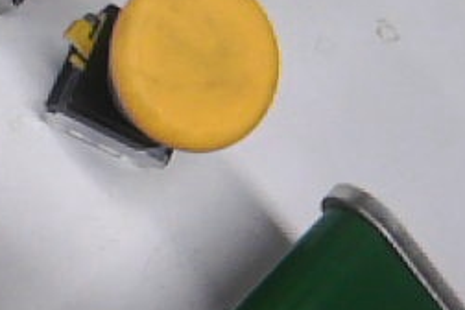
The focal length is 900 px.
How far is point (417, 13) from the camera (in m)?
0.294
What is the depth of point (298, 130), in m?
0.281
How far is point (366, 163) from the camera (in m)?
0.290
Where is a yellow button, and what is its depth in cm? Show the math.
Position in the image: (194, 47)
Endpoints: (112, 49), (277, 70)
Size in the image = √((277 - 112)² + (70 - 49)²) = 166 px
True size ≈ 3.6 cm
Distance = focal length · true size / size in the image = 900 · 3.6 / 166 = 19.5 cm
